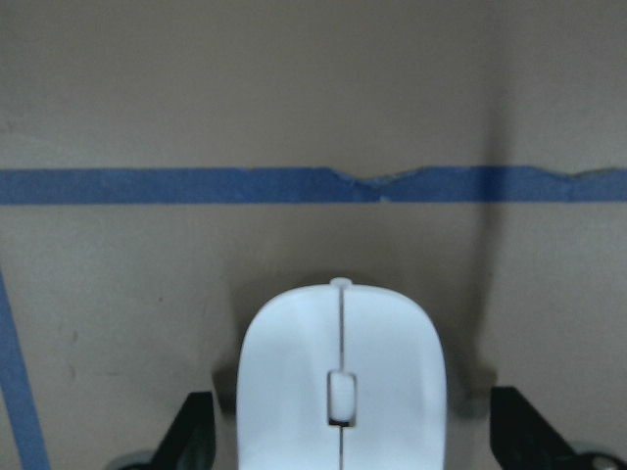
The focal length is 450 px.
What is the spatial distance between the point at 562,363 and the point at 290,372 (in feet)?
0.280

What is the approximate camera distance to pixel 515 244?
12.8 cm

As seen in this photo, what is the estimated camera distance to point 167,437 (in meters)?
0.116

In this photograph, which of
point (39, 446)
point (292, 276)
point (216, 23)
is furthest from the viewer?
point (39, 446)

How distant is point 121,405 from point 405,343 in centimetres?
9.6

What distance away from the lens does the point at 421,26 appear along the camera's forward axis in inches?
4.37

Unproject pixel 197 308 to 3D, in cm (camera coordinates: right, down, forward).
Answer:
(-3.7, 2.3, 13.6)

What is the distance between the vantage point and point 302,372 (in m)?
0.119

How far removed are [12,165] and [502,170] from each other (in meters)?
0.134

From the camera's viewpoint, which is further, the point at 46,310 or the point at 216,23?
the point at 46,310

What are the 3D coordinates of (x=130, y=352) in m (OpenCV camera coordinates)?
(-0.059, 0.038, 0.142)

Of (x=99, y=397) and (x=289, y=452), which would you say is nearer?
(x=289, y=452)

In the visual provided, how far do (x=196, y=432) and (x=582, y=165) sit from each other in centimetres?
12.7

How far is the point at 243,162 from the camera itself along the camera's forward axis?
12.2cm

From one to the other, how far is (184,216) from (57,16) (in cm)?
5.9

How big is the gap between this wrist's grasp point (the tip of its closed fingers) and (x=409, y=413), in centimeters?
4.4

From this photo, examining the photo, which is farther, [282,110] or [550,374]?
[550,374]

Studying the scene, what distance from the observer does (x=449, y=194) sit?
12.4cm

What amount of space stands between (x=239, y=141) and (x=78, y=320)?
76 mm

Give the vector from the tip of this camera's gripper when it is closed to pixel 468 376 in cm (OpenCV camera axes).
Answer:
(3.6, -1.5, -1.8)

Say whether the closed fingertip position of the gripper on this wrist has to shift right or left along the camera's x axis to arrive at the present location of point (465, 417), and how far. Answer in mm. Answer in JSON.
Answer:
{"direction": "right", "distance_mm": 37}

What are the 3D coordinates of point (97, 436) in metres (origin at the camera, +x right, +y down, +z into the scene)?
(-0.075, 0.069, 0.152)

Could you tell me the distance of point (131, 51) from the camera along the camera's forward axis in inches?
4.49

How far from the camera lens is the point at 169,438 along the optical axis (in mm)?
116

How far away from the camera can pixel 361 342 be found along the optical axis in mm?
118

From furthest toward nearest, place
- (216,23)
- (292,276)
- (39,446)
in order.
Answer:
(39,446), (292,276), (216,23)
